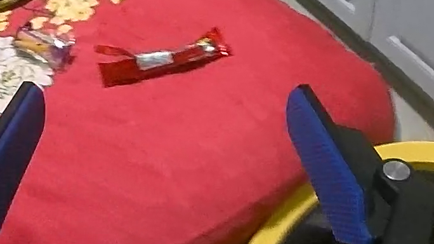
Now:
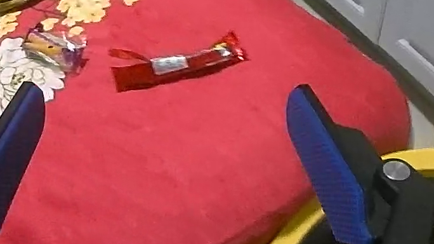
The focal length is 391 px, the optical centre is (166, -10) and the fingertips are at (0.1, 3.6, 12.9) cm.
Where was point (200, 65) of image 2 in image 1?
[183, 60]
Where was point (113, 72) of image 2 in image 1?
[99, 68]
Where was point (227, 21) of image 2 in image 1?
[213, 18]
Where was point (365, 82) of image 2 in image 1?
[350, 78]
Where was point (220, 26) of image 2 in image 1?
[206, 23]
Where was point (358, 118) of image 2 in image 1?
[344, 113]
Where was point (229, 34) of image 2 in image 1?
[212, 30]
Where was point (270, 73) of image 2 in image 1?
[255, 69]
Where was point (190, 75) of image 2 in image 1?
[174, 70]
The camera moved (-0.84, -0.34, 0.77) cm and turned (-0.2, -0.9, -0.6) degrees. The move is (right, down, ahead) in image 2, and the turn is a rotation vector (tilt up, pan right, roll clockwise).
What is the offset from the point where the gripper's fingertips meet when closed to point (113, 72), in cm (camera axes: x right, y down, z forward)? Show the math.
Same point in image 1: (99, 68)
Lens distortion: small
With the camera's turn undone = (99, 68) rotated by (0.2, 0.9, 0.6) degrees = (105, 66)
Disparity in x = 105 − 113 = -8 px, too small to triangulate
Depth ≈ 32.7 cm
Right of the camera ≈ -4.5 cm
Down from the camera ≈ 7.0 cm
Offset = (right, down, depth) − fingertips = (-4.5, 7.0, 32.7) − (0.1, 3.6, 12.9) = (-4.6, 3.4, 19.8) cm
If I closed now, would that point be between the fingertips? no
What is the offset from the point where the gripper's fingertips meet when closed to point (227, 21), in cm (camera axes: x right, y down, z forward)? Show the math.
Same point in image 1: (213, 18)
Lens distortion: small
With the camera's turn undone = (213, 18) rotated by (0.2, 0.9, 0.6) degrees = (219, 17)
Disparity in x = 219 − 227 = -8 px, too small to triangulate
Depth ≈ 36.4 cm
Right of the camera = (x − centre x) × depth ÷ focal length = (227 − 166) × 36.4 ÷ 391 = 5.7 cm
Down from the camera = (y − centre y) × depth ÷ focal length = (21 − (-10)) × 36.4 ÷ 391 = 2.9 cm
Offset = (right, down, depth) − fingertips = (5.7, 2.9, 36.4) − (0.1, 3.6, 12.9) = (5.6, -0.7, 23.5) cm
If I closed now, would that point be between the fingertips? no
